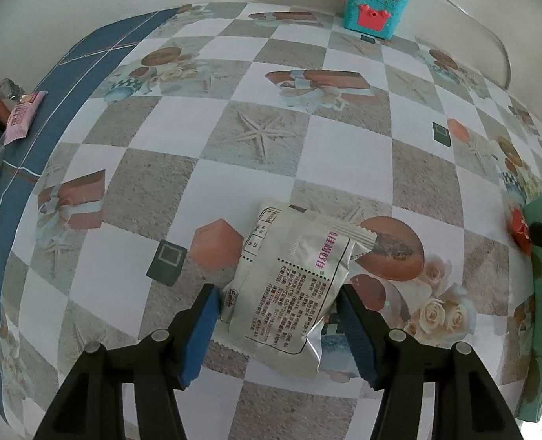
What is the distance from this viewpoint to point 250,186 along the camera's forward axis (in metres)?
0.150

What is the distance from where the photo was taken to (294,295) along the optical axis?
104mm

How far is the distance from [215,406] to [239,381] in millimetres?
23

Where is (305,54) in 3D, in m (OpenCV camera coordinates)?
(0.035, -0.174, 0.207)

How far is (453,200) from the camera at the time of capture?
14.8 centimetres

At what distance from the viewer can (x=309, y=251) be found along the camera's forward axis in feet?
0.366

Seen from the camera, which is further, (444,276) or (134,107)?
(134,107)

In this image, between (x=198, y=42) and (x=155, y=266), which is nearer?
(x=155, y=266)

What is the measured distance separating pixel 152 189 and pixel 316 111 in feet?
0.440

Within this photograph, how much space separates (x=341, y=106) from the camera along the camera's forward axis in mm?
177

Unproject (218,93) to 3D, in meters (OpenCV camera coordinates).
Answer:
(-0.045, -0.108, 0.182)

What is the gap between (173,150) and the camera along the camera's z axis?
16.1 centimetres

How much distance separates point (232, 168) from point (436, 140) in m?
0.175

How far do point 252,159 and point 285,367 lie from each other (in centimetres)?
12.7

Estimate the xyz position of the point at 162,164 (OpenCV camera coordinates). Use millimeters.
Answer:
(-77, -39, 156)

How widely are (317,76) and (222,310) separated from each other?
0.206 meters

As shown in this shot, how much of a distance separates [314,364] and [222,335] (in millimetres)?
49

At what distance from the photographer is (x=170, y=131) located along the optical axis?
16.7 centimetres

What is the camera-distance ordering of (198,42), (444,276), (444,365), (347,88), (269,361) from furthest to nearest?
1. (198,42)
2. (347,88)
3. (444,276)
4. (269,361)
5. (444,365)

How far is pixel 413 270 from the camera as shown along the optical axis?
0.130 m

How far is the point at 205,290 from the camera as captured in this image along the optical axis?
103 mm

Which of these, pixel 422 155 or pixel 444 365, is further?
pixel 422 155

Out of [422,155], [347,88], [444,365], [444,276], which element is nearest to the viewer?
[444,365]
